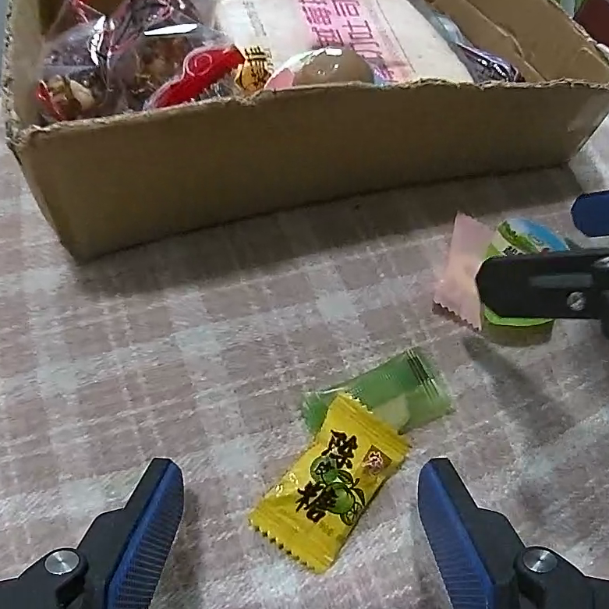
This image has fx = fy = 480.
Q1. What would the yellow packet seen at (320, 498) measure tip to tip? Answer in a sentence.
A1. The estimate for the length of the yellow packet seen at (320, 498) is 4.8 cm.

Q2. What is the distance between the camera and the cardboard box seen at (135, 178)? Answer in a sentence.
A2. Measured from the camera, the cardboard box seen at (135, 178) is 12.7 cm away.

Q3. So how far away from us is the yellow packet seen at (320, 498) in this picture? Answer in a sentence.
A3. Seen from the camera, the yellow packet seen at (320, 498) lies at a depth of 13.2 cm.

